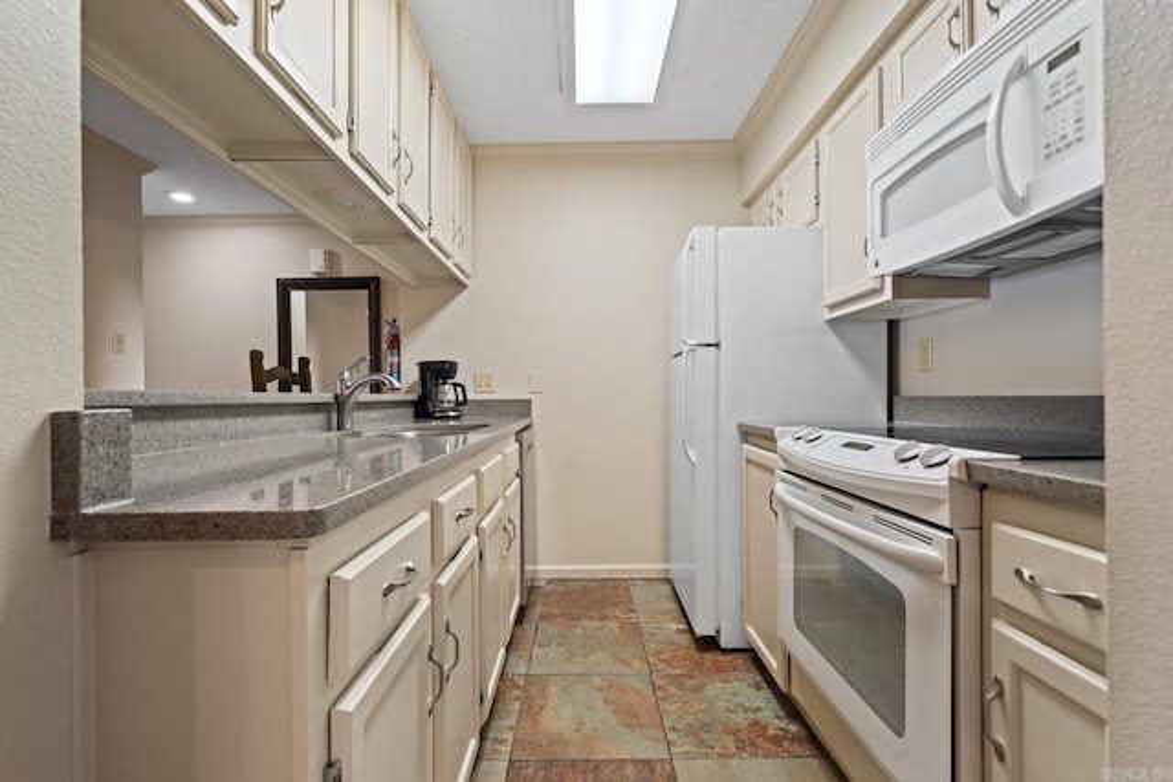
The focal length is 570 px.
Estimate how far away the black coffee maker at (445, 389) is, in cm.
288.7
